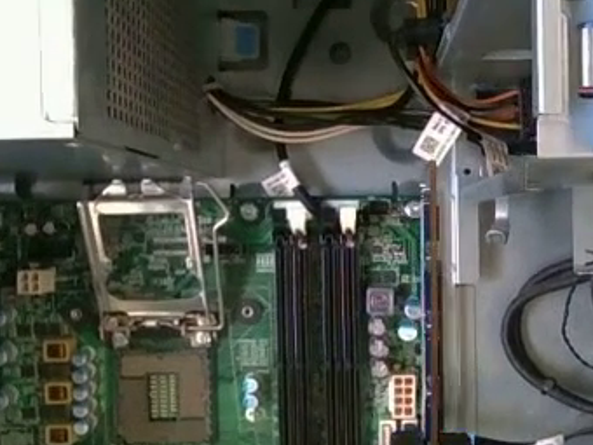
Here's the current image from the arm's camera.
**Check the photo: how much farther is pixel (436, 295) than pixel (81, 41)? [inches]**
about 5.3 inches

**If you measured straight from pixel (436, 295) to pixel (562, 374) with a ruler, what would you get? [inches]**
about 2.8 inches

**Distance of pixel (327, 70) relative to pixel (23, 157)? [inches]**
about 5.7 inches

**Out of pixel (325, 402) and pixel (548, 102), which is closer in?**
pixel (548, 102)

